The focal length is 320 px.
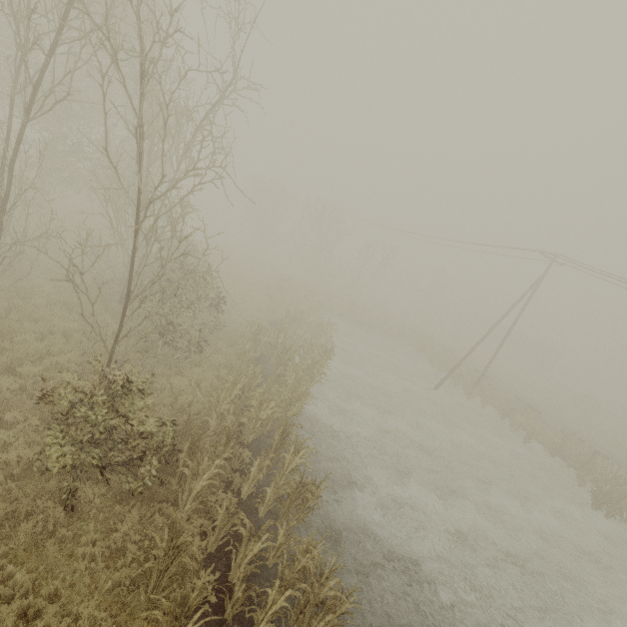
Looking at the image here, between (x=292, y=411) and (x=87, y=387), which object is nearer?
(x=87, y=387)

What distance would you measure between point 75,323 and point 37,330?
3.55 feet

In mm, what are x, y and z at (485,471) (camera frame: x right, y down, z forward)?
(8692, 7986, 16153)

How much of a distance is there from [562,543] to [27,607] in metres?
17.7

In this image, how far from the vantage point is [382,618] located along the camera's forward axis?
724cm

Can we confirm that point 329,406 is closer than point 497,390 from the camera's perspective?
Yes

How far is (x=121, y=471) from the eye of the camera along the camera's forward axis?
7431 millimetres

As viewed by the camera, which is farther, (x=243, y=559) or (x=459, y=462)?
(x=459, y=462)

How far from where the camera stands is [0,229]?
871cm

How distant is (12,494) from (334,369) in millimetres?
15384

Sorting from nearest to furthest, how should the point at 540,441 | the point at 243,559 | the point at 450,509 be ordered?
the point at 243,559 < the point at 450,509 < the point at 540,441

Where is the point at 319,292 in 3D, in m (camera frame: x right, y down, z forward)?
(0.69, -2.27, 33.78)

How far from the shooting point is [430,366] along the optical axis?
1208 inches

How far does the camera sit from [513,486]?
15969 mm

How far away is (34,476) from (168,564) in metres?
3.83

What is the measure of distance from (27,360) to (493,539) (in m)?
16.4

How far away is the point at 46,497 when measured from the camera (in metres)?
6.21

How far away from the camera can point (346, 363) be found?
21.8 meters

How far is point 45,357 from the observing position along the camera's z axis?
9.44 metres

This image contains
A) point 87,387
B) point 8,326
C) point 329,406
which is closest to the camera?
point 87,387

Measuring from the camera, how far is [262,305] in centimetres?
2468

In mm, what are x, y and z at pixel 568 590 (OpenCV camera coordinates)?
(8639, 9383, 10848)
